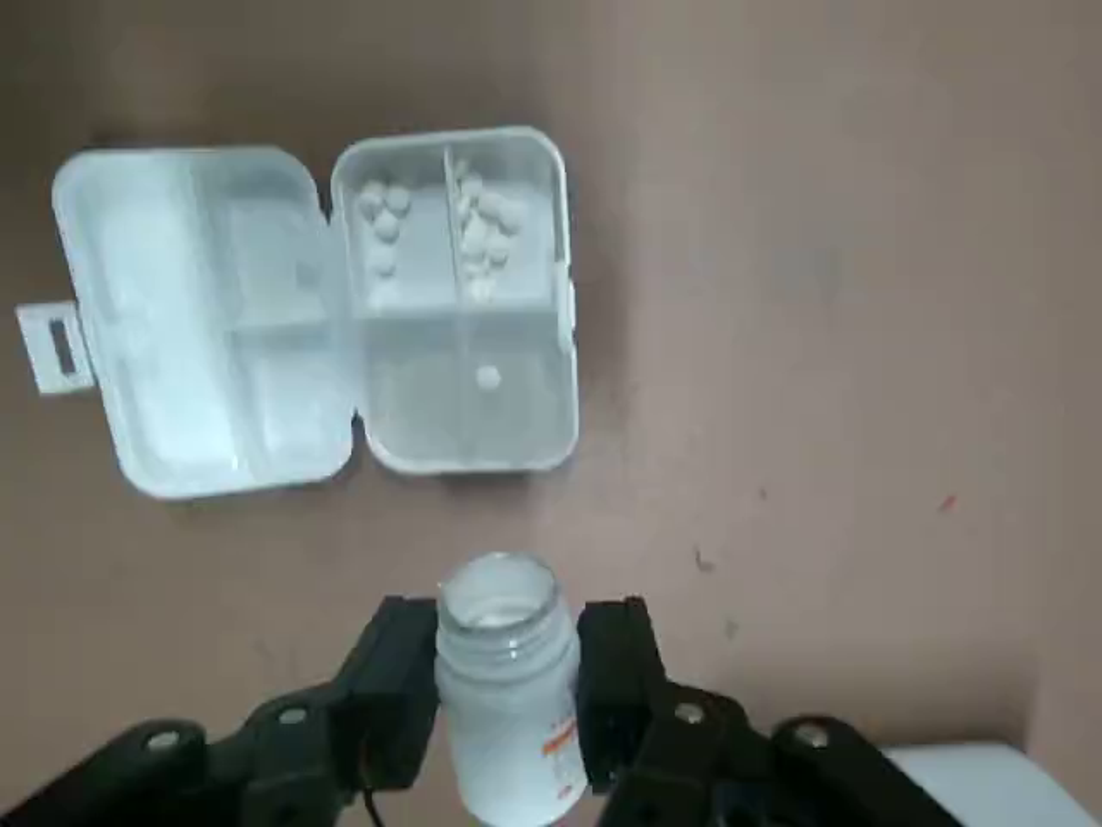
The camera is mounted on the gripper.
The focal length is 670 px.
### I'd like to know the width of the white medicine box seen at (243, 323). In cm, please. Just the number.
10.7

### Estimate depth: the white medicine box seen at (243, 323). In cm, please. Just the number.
22.1

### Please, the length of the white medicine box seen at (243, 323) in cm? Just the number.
16.3

